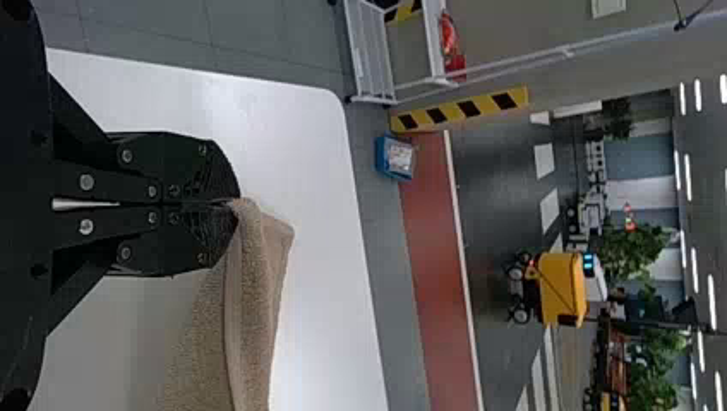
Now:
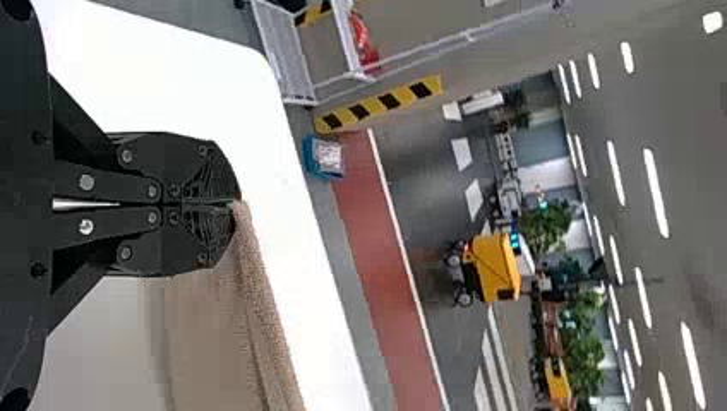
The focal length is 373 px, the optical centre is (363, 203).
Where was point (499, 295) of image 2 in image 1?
[560, 320]
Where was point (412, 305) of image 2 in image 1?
[462, 314]
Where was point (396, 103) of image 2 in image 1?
[476, 111]
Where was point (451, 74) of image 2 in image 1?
[540, 89]
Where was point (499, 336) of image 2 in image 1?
[553, 359]
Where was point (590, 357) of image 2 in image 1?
[659, 402]
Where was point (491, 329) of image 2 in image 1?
[545, 350]
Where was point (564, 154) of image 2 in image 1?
[668, 173]
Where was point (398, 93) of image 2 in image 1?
[479, 102]
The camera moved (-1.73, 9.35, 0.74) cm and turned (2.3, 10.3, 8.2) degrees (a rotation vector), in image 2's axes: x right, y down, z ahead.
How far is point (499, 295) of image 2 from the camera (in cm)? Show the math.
Same point in image 1: (560, 320)
Lens distortion: small
Corrected for the turn = (560, 320) rotated by (-2.3, -10.3, -8.2) degrees = (497, 304)
Parallax in y = 304 - 295 = 9 px, too small to triangulate
Depth by eye ~ 423.4 cm
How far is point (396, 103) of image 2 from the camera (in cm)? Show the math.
Same point in image 1: (476, 111)
Lens distortion: small
Corrected for the turn = (476, 111) rotated by (-2.3, -10.3, -8.2) degrees = (393, 120)
Parallax in y = 120 - 103 = 17 px
Pixels from centre = 120 - 203 = -83 px
Depth = (focal length * move down - pixels from centre * move ahead) / parallax = (373 * 9.35 - (-83) * 0.74) / 17 = (3487.55 - (-61.42)) / 17 = 3548.97 / 17 = 208.8 cm
